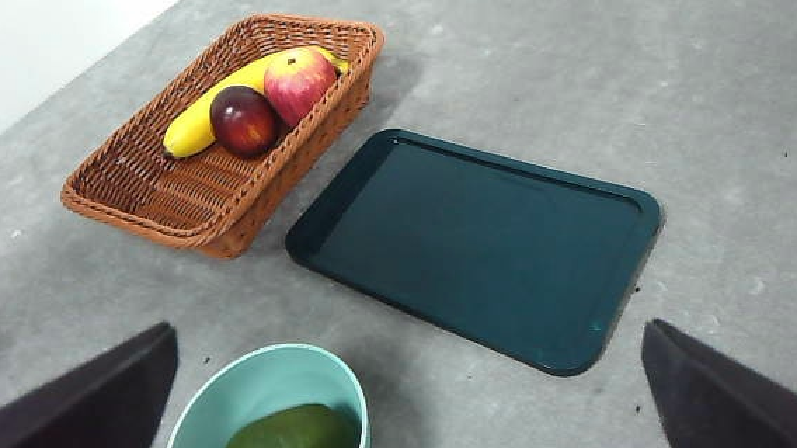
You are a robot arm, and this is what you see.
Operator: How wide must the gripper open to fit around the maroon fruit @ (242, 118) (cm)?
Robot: I'd say 6.0cm.
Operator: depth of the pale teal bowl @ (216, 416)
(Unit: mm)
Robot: It's 391mm away.
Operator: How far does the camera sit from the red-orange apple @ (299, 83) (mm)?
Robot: About 571mm from the camera.
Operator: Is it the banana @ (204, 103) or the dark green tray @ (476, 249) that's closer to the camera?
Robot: The dark green tray.
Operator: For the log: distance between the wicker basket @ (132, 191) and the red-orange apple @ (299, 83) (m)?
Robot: It comes to 0.192m.
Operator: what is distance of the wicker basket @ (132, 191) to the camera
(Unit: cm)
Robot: That's 60.1cm.
